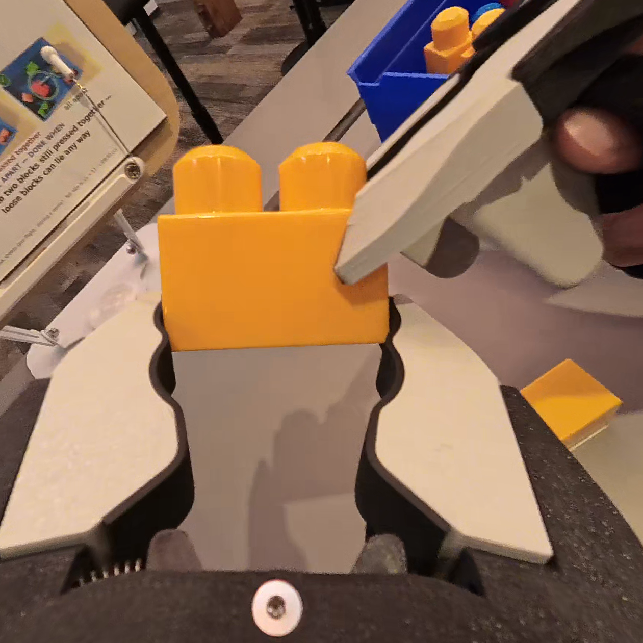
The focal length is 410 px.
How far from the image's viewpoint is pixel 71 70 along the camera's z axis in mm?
275

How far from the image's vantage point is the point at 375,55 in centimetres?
34.6

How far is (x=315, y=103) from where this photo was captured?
51.7 cm

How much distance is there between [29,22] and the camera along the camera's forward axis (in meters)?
0.257

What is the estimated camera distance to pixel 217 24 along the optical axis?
256.0 cm

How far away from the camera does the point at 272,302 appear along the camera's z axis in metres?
0.112

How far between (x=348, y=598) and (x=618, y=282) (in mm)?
304

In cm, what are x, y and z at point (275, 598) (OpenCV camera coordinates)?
(-0.6, 3.5, 5.1)

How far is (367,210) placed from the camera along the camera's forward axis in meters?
0.106

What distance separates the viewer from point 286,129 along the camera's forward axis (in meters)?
0.512

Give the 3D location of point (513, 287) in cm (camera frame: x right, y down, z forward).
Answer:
(13.2, -2.4, 30.7)

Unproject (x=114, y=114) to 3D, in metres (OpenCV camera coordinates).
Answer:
(-0.158, -0.156, 0.294)

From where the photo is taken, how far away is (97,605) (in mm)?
47
